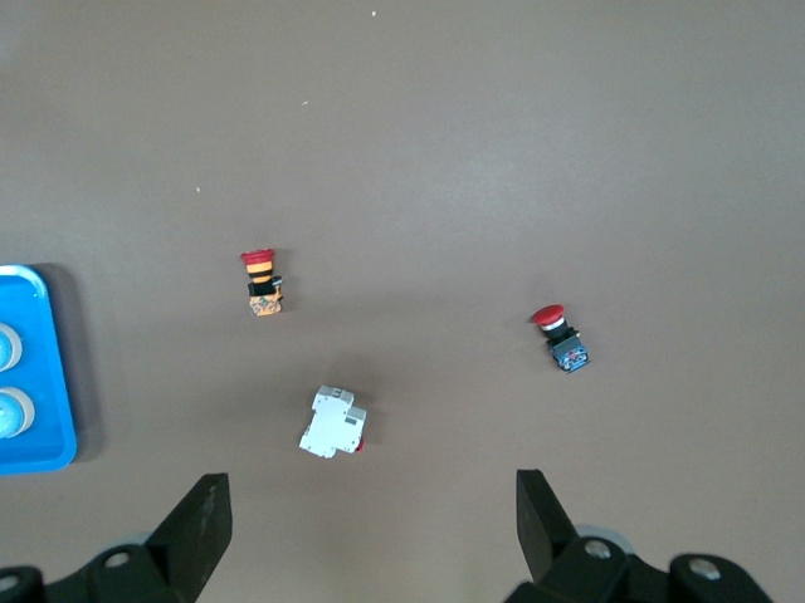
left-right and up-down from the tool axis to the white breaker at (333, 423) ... 7.1 cm to the left, 13.5 cm down.
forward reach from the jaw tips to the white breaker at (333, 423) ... 41.3 cm.
